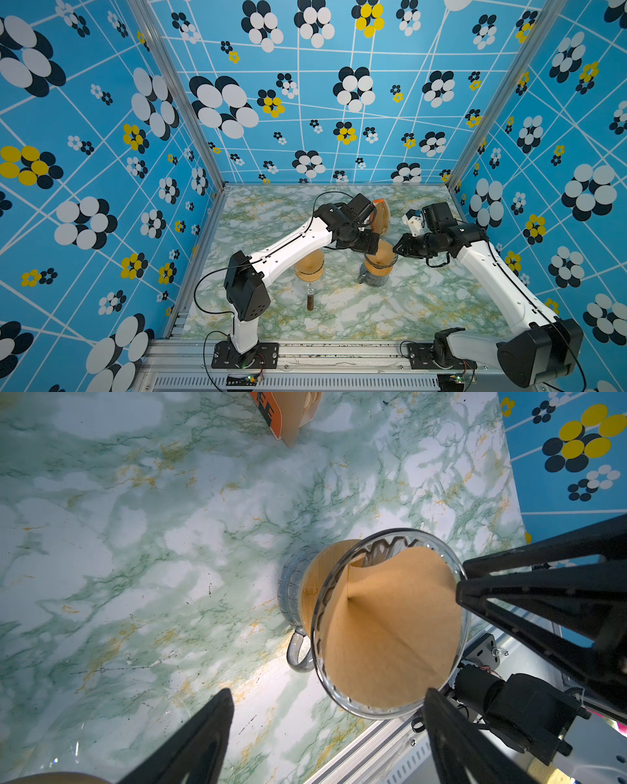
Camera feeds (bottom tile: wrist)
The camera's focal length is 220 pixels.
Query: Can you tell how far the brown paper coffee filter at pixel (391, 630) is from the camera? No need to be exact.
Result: 0.17m
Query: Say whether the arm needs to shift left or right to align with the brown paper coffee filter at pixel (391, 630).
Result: Right
